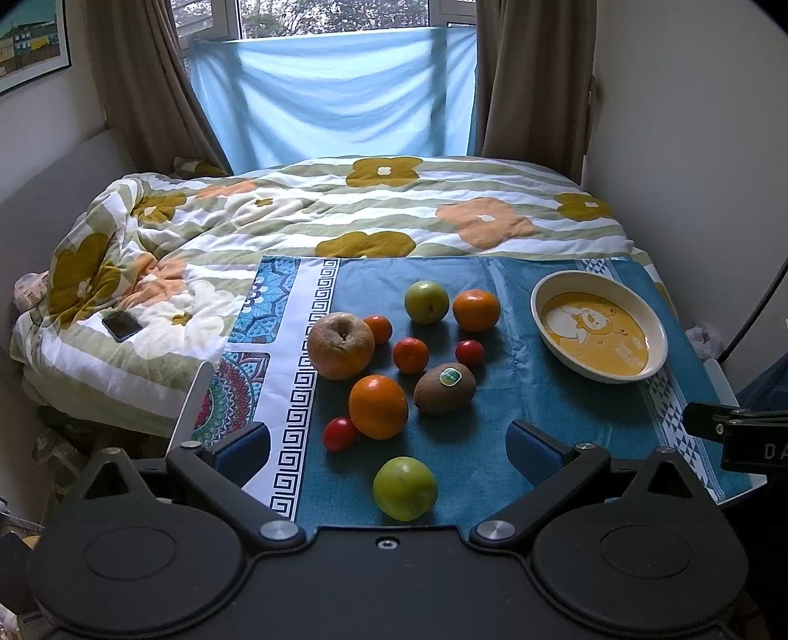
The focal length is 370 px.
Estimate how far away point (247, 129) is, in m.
1.446
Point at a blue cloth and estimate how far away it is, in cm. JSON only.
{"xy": [392, 92], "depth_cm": 137.8}
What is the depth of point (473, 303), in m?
0.424
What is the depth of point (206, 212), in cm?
107.8
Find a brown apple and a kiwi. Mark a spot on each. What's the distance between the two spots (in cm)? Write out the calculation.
Brown apple: at (340, 343), depth ≈ 36.3 cm
Kiwi: at (436, 396), depth ≈ 35.0 cm
Offset in the image plane ≈ 10.7 cm
Depth offset = 36.3 - 35.0 = 1.3 cm
Distance = sqrt(offset in the image plane^2 + depth offset^2) = sqrt(10.7^2 + 1.3^2) = 10.8 cm
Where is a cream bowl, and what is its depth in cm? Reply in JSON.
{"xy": [559, 283], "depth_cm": 47.5}
